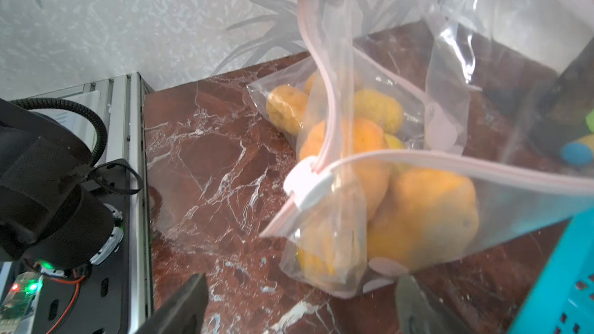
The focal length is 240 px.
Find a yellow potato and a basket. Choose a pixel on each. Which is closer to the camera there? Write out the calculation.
Yellow potato: pixel (287, 100), depth: about 31.2 cm
Basket: pixel (583, 316), depth: about 20.5 cm
Depths: 20.5 < 31.2
Closer: basket
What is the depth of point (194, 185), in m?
0.301
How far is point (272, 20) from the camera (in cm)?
50.7
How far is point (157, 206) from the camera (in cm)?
28.4
